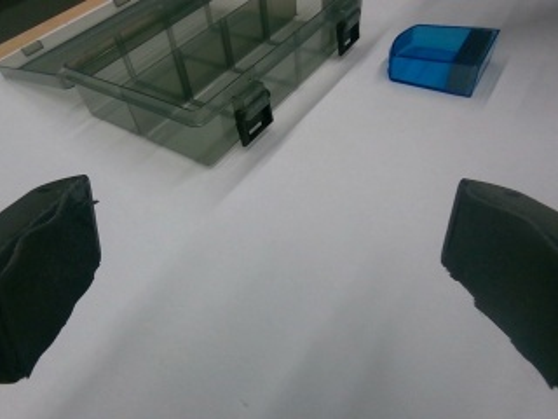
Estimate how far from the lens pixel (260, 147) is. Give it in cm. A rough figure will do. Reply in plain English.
Somewhere near 23 cm.
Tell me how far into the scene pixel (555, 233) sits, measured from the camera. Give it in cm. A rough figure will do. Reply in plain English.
7 cm, roughly.
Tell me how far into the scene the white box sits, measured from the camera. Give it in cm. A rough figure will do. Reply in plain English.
This image doesn't seem to have a white box in it.
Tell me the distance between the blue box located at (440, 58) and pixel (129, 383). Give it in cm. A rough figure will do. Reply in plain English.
Close to 27 cm.
